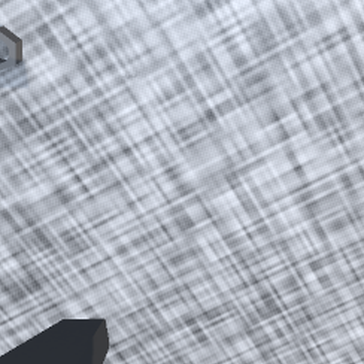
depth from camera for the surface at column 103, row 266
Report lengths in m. Relative to the camera, the surface at column 103, row 266 sits at a depth of 0.217 meters.
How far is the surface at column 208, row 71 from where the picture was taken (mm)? Looking through the camera, the surface at column 208, row 71 is about 190 millimeters away.
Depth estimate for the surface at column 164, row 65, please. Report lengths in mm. The range from the camera to the surface at column 164, row 65 is 191 millimeters.
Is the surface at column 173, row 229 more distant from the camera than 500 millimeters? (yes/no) No
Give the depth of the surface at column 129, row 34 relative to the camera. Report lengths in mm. Looking through the camera, the surface at column 129, row 34 is about 190 millimeters away.
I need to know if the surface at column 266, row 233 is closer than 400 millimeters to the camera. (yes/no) Yes
